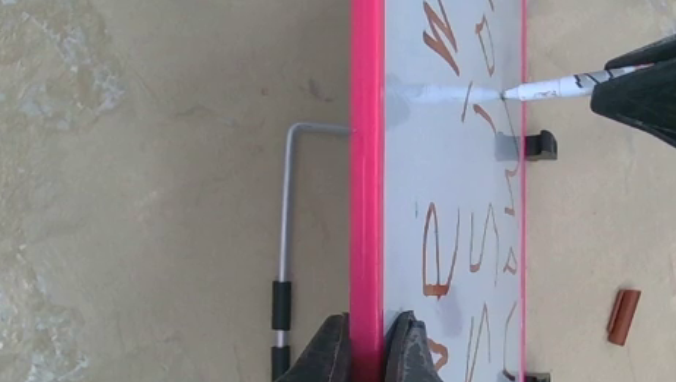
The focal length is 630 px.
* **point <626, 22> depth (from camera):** 44.0 cm
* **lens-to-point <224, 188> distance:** 34.4 cm
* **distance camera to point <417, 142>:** 15.4 cm
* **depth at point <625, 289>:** 43.1 cm
